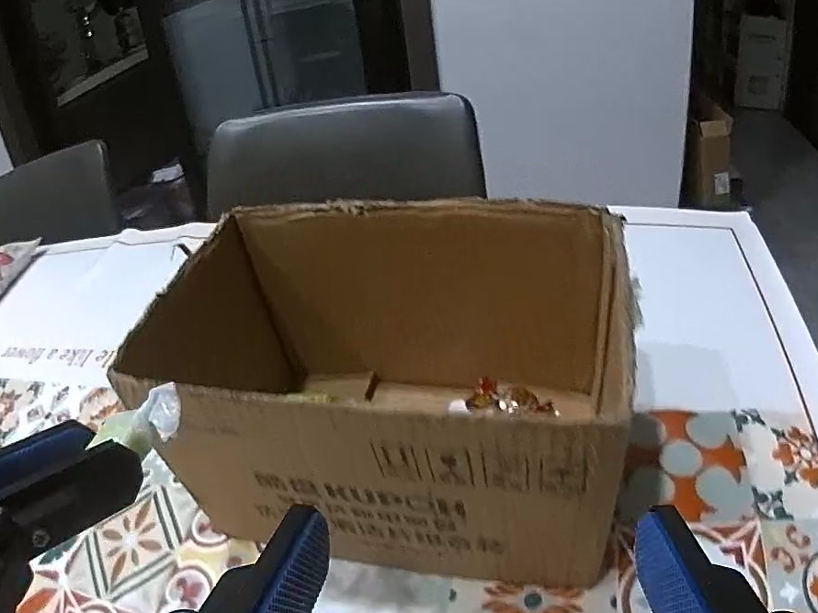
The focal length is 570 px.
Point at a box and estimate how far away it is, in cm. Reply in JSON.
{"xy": [317, 337], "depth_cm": 38.5}
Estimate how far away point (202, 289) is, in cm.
29.7
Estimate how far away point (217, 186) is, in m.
0.676
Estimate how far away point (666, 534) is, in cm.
10.4
